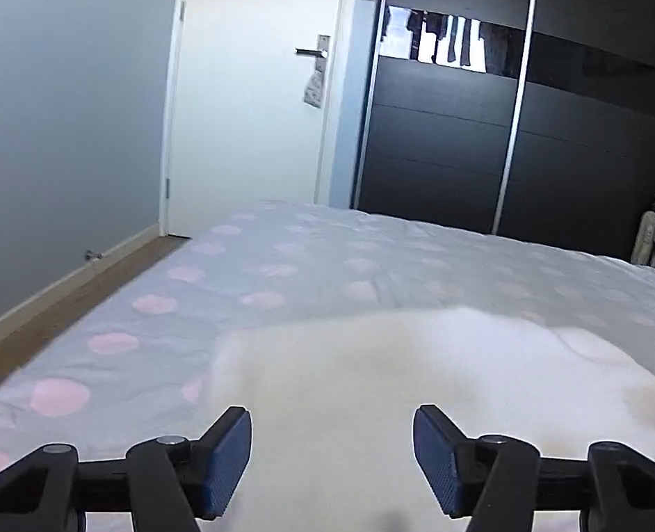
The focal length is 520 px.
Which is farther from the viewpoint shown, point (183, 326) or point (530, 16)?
point (530, 16)

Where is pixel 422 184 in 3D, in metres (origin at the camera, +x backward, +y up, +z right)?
(-2.473, 0.398, 0.459)

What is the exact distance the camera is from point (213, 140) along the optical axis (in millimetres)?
2532

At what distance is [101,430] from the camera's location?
501 mm

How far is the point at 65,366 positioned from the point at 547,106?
2327 mm

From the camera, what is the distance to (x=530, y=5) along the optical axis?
210.9 centimetres

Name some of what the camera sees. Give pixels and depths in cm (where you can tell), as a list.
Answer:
- black wardrobe (539, 38): 215.0 cm
- white door (268, 38): 232.8 cm
- white folded garment (437, 371)
- bed cover (332, 261): 112.1 cm

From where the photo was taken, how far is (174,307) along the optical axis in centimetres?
81.6

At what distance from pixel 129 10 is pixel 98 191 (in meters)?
0.806

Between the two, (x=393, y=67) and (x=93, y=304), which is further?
(x=393, y=67)

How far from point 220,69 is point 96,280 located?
1179 millimetres

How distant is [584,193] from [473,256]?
4.627ft

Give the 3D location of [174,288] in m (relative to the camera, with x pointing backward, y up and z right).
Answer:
(-0.889, -0.038, -0.271)

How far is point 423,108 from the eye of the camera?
7.761 feet

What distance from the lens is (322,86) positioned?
2360mm

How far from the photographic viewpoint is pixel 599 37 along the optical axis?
2087 millimetres

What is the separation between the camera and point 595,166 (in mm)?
2275
